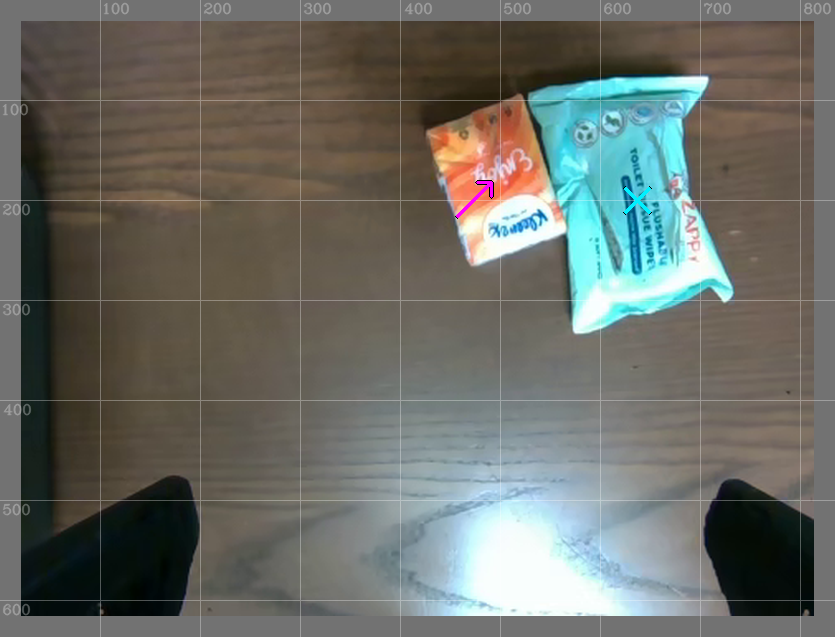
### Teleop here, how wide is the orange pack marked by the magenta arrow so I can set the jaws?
5.0cm

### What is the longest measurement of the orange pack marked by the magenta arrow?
7.4cm

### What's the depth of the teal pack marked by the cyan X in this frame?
25.7cm

